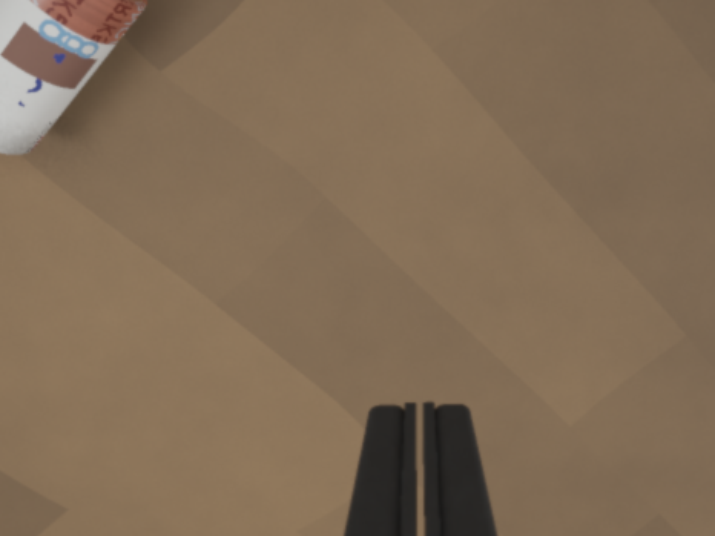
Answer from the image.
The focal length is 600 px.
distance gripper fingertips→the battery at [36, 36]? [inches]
Roughly 4.6 inches.

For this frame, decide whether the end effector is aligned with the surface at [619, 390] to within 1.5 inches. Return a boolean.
False

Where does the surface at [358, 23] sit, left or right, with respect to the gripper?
Left, no doubt.

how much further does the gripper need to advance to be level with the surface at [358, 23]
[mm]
About 78 millimetres, forward only.

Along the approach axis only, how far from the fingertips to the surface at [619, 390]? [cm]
Something like 7.5 centimetres.

